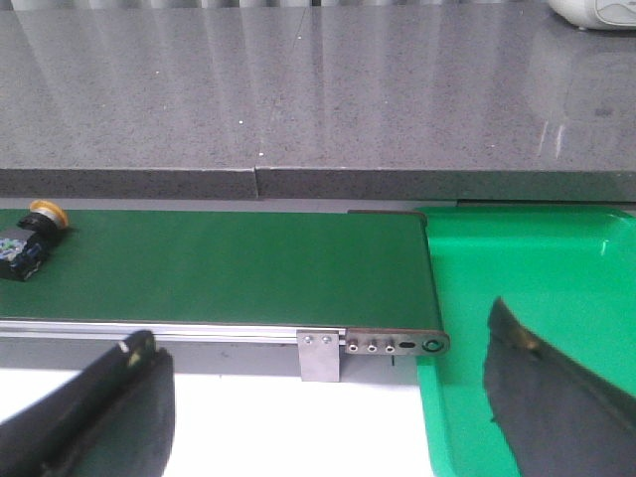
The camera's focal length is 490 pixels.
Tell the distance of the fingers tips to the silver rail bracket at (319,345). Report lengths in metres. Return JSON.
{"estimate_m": 0.286}
